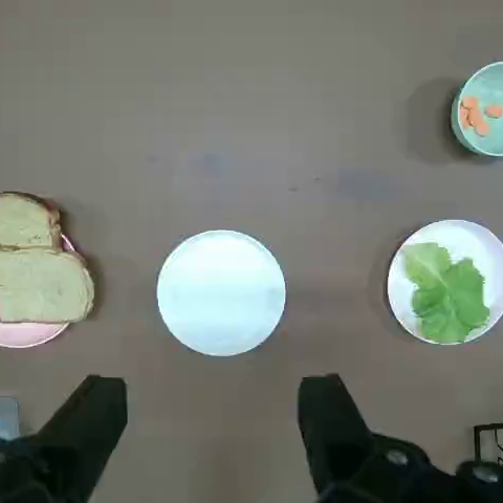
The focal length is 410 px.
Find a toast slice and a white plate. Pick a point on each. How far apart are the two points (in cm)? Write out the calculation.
Toast slice: pixel (43, 285), depth ≈ 55.7 cm
White plate: pixel (220, 288), depth ≈ 58.3 cm
Offset in the image plane ≈ 24.3 cm
Depth offset = 58.3 − 55.7 = 2.6 cm
Distance = √(offset in the image plane² + depth offset²) = √(24.3² + 2.6²) = 24.4 cm
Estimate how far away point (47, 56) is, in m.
0.57
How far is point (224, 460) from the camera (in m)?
0.63
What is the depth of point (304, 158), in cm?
58.4
